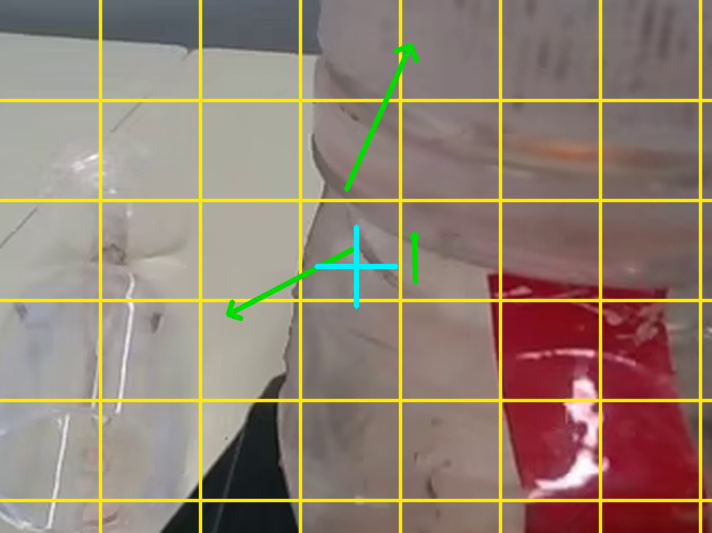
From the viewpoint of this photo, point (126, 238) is 43.5 cm away.
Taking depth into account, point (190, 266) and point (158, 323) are 4.5 cm apart.
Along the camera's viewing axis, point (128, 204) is 46.0 cm out.
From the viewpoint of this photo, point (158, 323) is 37.6 cm away.
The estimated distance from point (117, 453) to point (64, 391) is 4.3 cm.
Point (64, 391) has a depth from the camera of 34.1 cm.
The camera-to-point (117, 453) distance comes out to 31.4 cm.
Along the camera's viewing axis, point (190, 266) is 41.2 cm out.
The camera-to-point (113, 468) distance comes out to 30.8 cm.
